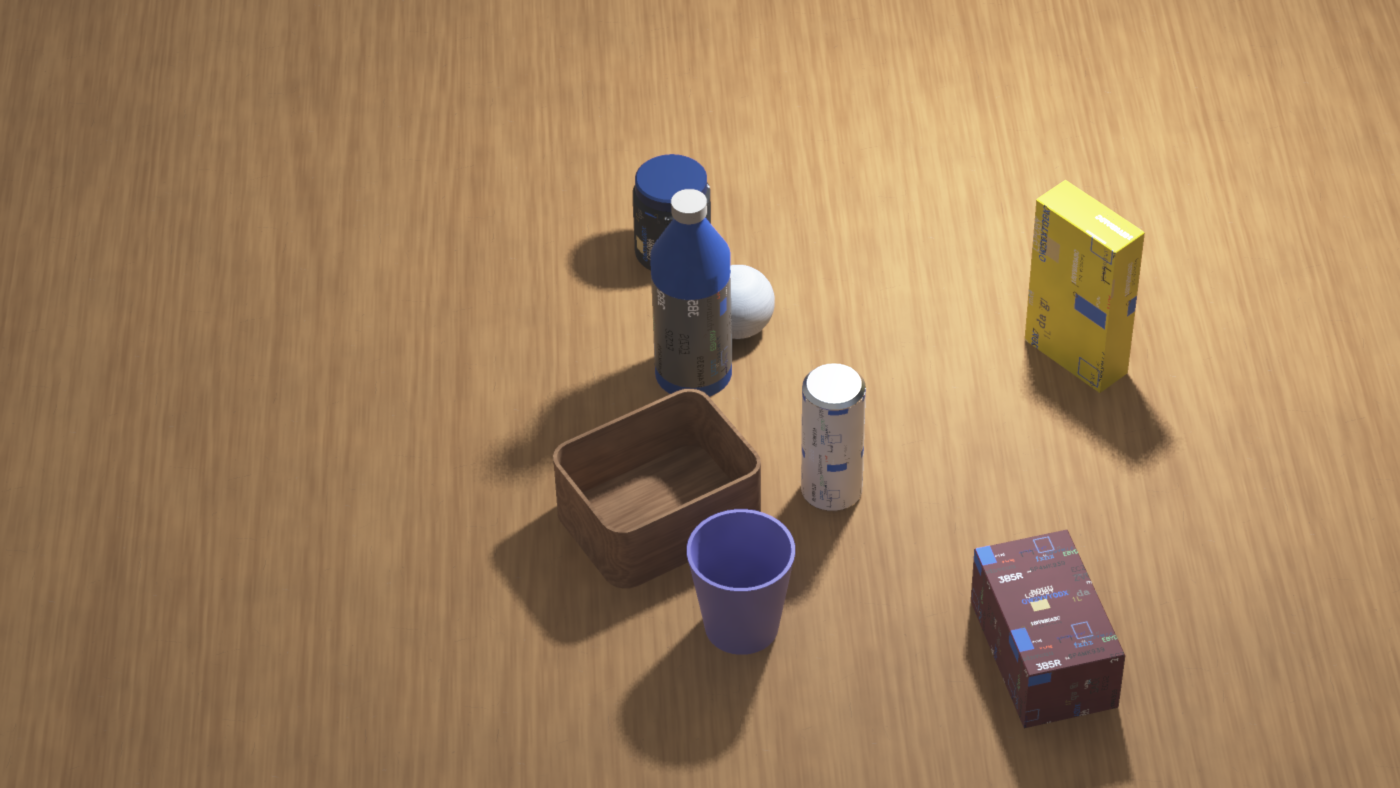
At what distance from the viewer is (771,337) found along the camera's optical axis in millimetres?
2733

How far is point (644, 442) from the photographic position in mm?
2604

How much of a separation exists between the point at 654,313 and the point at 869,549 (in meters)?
0.28

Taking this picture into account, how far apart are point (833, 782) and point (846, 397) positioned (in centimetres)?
32.4

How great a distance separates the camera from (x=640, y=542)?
249.4cm

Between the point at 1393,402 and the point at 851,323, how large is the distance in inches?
19.20

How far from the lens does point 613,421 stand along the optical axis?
2.57 m

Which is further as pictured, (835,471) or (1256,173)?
(1256,173)

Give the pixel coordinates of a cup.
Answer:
(741, 577)

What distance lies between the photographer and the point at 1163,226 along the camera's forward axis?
2.83m

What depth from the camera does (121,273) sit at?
9.210ft

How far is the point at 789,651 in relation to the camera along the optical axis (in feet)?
8.13

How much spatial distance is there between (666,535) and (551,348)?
293mm

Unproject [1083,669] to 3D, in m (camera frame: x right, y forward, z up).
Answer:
(0.304, 2.382, -0.218)

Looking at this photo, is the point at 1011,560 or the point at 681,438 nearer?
the point at 1011,560

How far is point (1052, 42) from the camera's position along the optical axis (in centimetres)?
301.8

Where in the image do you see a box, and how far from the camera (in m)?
(1047, 628), 2.403 m

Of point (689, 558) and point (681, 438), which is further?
point (681, 438)

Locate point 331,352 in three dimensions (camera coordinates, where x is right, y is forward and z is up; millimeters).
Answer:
(-334, 2730, 38)
